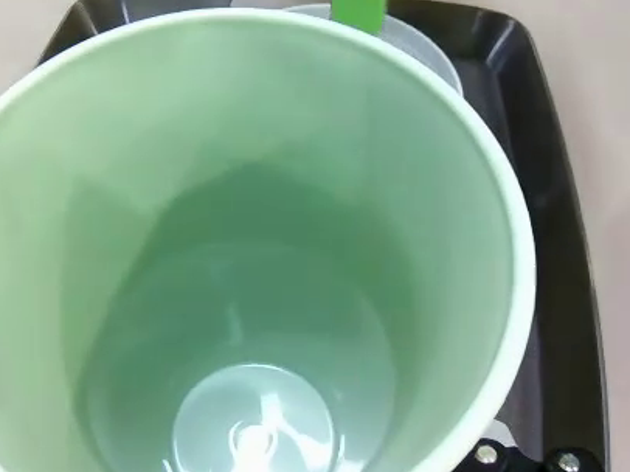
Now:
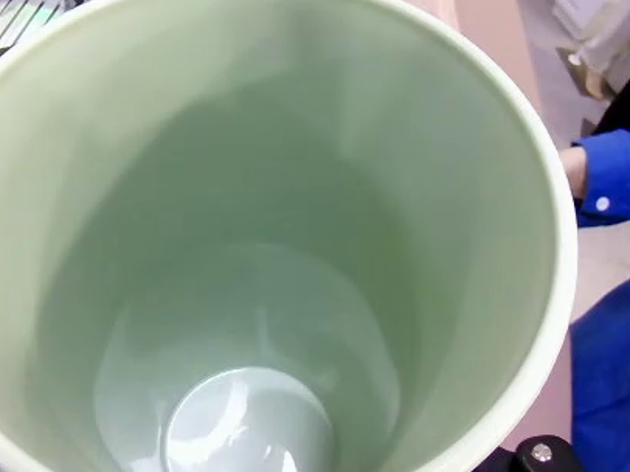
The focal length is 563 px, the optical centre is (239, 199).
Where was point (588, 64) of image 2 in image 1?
out of view
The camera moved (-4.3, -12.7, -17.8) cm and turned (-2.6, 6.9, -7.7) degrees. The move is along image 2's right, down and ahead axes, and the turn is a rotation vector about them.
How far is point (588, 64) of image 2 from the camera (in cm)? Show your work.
In image 1: out of view, so can't triangulate
Estimated depth ≈ 207.0 cm
